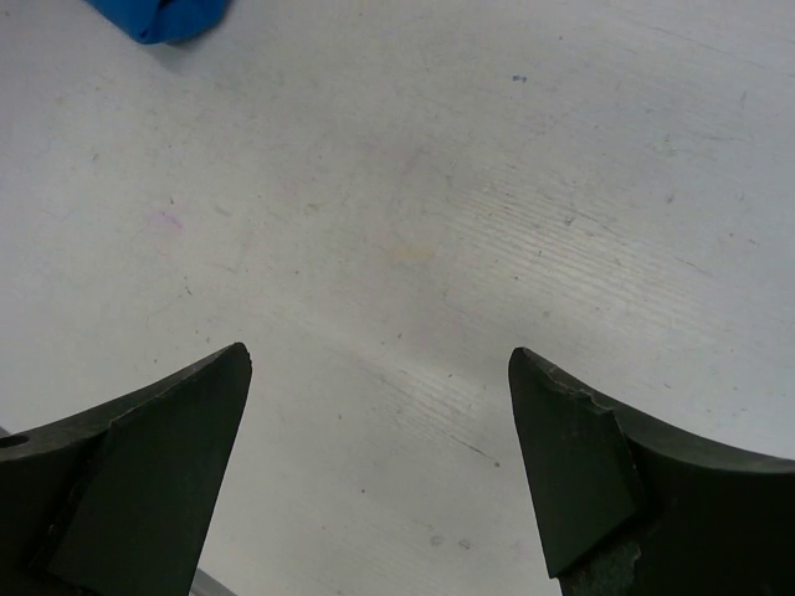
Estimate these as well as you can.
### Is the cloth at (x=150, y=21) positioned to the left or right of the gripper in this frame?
left

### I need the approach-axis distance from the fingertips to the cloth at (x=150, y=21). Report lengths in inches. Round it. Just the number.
9

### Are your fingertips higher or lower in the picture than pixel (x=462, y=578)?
higher

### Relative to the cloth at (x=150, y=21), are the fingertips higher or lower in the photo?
lower

